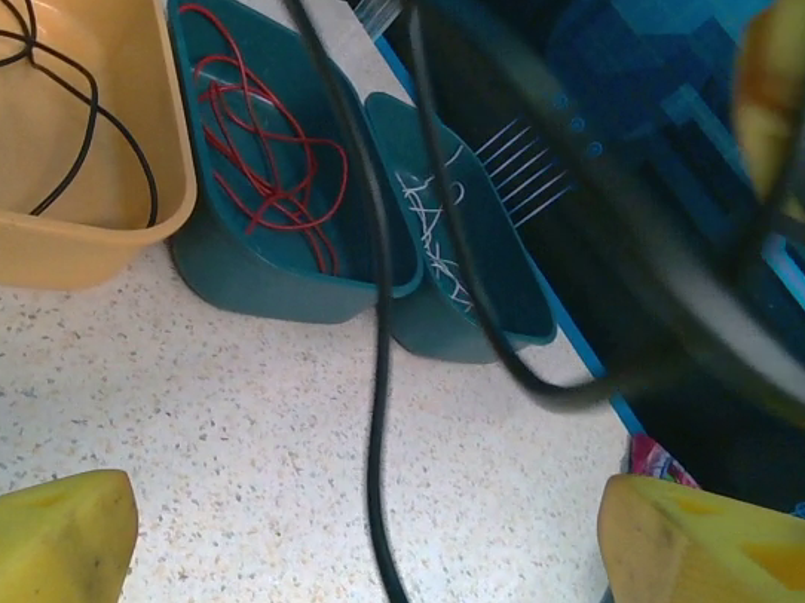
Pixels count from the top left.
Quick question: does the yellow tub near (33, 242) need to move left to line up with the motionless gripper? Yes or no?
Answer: No.
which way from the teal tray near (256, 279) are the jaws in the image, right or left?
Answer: Right.
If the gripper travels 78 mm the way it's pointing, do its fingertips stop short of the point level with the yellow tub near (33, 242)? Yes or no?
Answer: Yes.
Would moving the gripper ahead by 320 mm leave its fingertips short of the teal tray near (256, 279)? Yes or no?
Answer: No.
